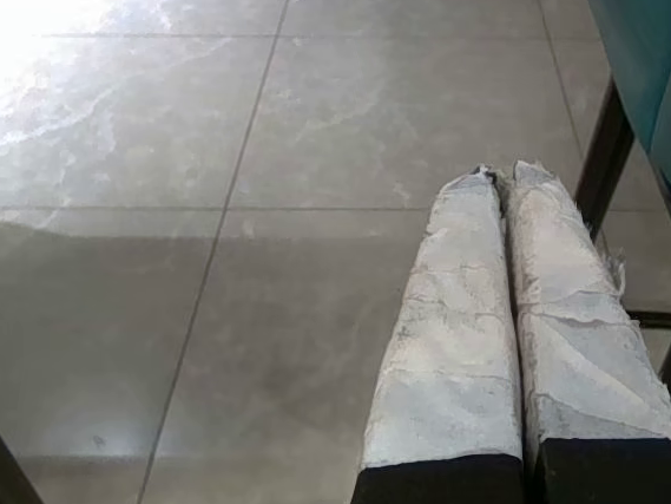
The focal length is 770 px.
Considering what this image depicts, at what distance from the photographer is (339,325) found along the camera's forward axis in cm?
108.5

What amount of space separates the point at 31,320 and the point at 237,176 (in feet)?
1.347

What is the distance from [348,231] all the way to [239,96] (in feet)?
1.543

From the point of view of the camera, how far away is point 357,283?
3.766ft

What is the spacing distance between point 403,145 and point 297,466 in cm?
67.3

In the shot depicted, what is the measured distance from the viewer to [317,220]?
1261 mm

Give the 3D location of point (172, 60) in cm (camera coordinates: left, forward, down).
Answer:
(33.6, 166.2, -40.2)

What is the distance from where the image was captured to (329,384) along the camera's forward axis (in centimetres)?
101.3

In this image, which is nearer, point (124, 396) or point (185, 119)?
point (124, 396)

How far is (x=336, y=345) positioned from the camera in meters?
1.060

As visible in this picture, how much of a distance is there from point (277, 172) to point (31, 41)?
73.8cm

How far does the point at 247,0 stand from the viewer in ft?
6.107

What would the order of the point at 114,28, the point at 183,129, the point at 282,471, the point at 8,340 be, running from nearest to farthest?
the point at 282,471 < the point at 8,340 < the point at 183,129 < the point at 114,28

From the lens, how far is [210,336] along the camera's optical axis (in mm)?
1086

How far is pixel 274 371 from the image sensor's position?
3.400 ft

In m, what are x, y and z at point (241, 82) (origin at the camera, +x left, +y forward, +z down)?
(0.186, 1.589, -0.345)

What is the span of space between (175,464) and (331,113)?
0.772 m

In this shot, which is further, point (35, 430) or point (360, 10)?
point (360, 10)

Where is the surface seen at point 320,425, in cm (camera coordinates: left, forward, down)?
(1.6, 96.7, 21.4)

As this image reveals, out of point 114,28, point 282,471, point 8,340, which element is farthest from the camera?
point 114,28

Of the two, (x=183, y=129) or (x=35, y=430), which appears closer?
(x=35, y=430)

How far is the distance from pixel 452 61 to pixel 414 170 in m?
0.388

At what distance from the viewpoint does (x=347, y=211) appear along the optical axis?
1273 millimetres
